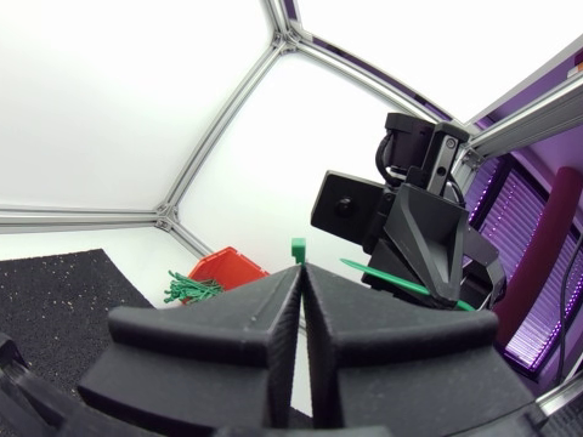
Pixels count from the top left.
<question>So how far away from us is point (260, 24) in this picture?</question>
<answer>Approximately 68.7 cm</answer>
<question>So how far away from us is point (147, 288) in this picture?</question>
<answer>Approximately 53.2 cm</answer>
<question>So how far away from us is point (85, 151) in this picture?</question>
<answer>Approximately 45.6 cm</answer>
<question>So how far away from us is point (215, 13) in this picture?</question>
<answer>Approximately 51.5 cm</answer>
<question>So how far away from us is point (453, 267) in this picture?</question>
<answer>Approximately 11.2 cm</answer>
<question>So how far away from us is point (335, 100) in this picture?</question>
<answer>Approximately 79.9 cm</answer>
